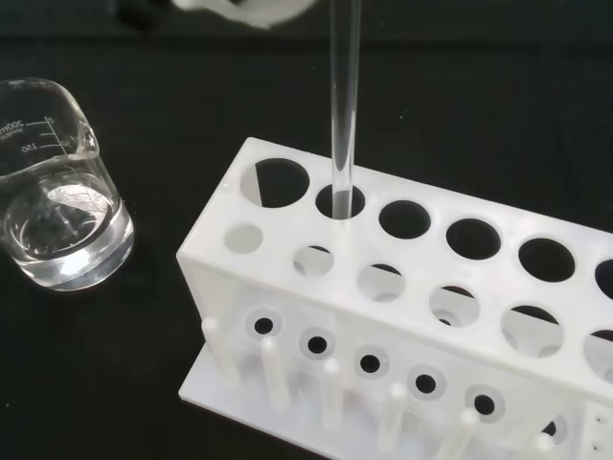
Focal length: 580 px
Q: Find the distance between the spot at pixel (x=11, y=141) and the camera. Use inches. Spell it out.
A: Twelve inches
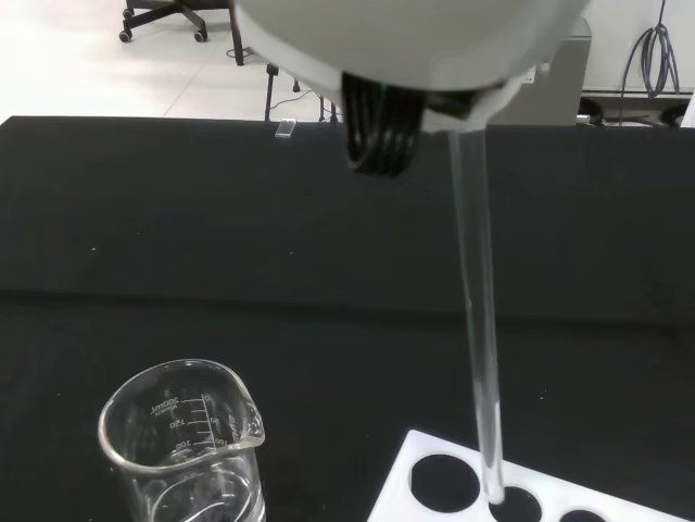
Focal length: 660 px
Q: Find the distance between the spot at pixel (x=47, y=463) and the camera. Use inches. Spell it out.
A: Sixteen inches
